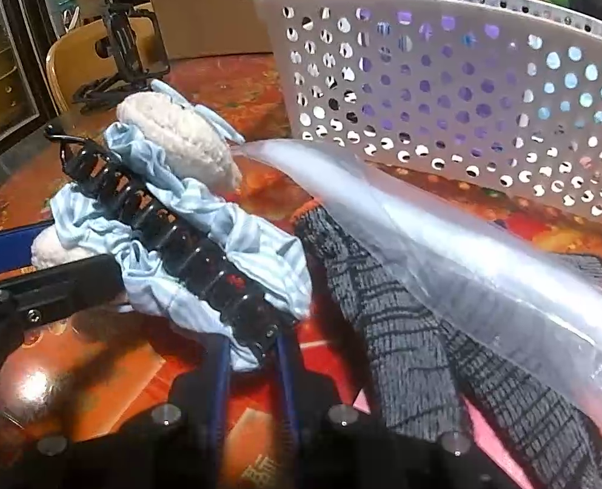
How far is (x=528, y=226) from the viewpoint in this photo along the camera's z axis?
0.20 metres

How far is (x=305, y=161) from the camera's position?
0.571ft

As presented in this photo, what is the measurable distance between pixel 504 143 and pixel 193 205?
0.564 feet

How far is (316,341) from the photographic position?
160 millimetres

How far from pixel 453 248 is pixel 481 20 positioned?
0.11 m

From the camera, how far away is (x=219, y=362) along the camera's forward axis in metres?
0.10

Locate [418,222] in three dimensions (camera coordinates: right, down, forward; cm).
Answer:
(5.0, -0.9, 15.3)

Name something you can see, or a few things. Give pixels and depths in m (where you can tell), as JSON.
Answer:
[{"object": "clear plastic bag", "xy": [468, 265]}, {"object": "ruffled pale-blue scrunchie", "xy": [253, 240], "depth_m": 0.130}]

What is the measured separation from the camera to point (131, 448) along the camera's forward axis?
61mm

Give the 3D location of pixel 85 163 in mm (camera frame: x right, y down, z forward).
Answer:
(-78, -30, 118)

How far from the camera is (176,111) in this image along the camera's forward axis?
12.3cm

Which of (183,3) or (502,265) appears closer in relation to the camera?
(502,265)

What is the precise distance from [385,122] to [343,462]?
0.19m

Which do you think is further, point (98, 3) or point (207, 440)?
point (98, 3)

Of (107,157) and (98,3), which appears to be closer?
(107,157)

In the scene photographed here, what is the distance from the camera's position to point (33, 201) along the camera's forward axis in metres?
0.27

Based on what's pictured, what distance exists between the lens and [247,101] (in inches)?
14.46

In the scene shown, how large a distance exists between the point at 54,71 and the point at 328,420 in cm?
59.9
